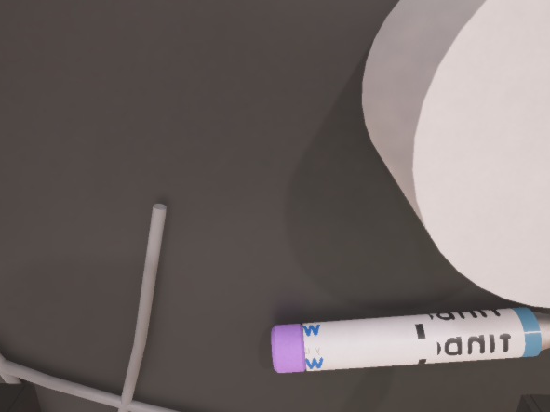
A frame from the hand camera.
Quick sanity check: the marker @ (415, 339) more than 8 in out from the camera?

No

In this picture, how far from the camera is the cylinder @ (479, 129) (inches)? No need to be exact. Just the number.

3

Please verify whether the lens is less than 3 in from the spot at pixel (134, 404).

No

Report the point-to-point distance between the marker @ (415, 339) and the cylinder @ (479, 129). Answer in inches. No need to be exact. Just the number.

3

